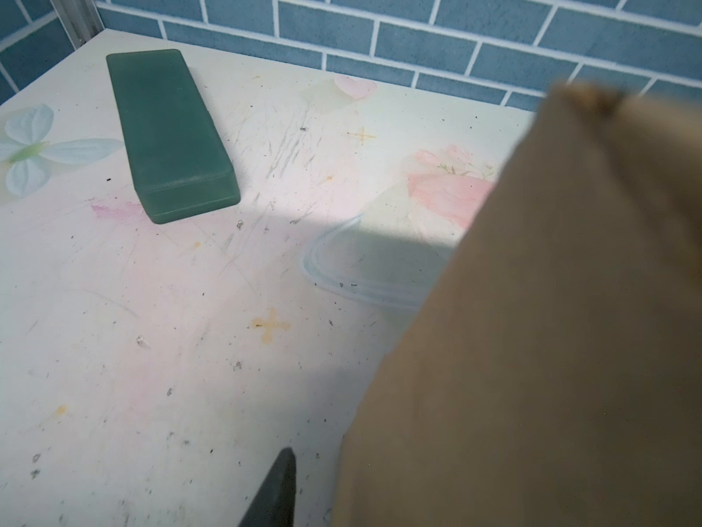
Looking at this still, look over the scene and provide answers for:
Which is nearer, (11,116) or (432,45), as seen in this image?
(11,116)

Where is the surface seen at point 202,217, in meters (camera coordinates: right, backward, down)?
(-0.117, -0.229, -0.032)

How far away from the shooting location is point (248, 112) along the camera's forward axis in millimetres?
318

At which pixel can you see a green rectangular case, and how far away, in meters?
[169, 132], 0.238 meters

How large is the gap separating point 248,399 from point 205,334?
4.8 centimetres

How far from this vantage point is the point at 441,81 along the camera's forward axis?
42.4 cm

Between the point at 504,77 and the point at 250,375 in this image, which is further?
the point at 504,77

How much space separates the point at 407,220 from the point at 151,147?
21.0cm

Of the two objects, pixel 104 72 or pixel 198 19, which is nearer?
pixel 104 72

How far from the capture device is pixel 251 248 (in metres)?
0.219

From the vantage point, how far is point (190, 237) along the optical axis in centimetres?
21.6

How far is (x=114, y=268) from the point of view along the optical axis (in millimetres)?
193

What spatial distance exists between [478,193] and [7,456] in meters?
0.364

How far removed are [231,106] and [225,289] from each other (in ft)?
0.701

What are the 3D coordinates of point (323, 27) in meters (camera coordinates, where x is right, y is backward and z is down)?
(-0.037, -0.394, -0.274)

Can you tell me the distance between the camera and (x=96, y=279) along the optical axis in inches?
7.37

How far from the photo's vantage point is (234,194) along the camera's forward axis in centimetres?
23.4

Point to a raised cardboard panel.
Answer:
(566, 341)

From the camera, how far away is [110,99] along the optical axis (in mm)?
299
